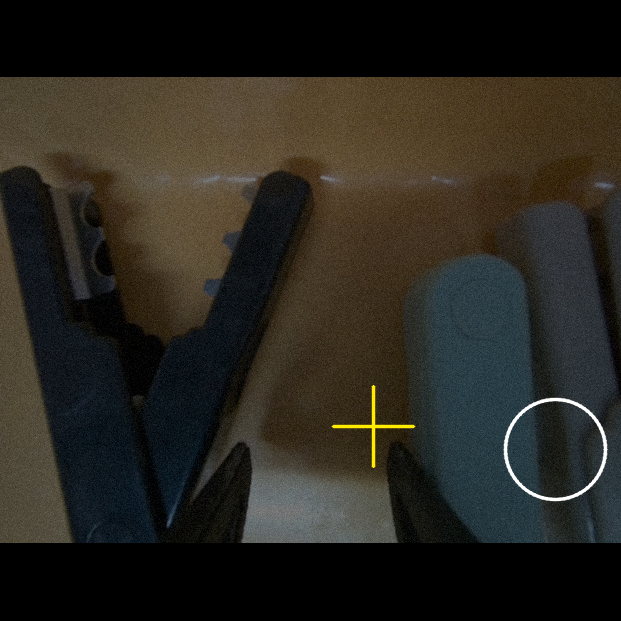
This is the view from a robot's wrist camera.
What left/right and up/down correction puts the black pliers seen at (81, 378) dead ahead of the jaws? 3.1 inches left and 1.2 inches up
